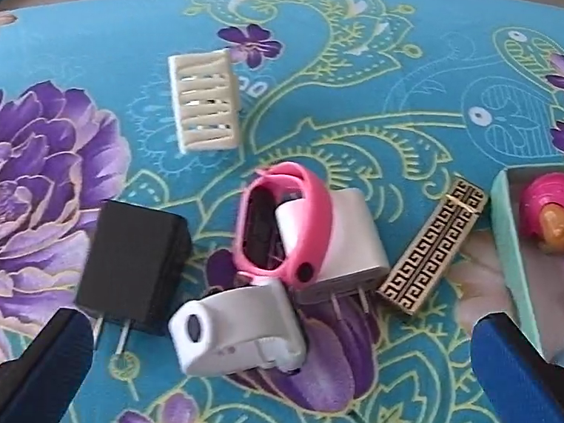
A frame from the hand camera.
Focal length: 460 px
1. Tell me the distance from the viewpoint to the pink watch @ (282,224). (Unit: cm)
Around 20.6cm.
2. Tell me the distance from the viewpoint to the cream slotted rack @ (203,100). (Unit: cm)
Around 22.3cm.
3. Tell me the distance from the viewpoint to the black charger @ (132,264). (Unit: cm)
Around 18.4cm.
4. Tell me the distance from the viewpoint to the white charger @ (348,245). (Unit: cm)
Around 19.2cm.
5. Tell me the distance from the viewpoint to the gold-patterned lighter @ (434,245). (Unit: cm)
Around 20.2cm.
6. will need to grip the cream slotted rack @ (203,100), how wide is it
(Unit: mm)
The cream slotted rack @ (203,100): about 33mm.
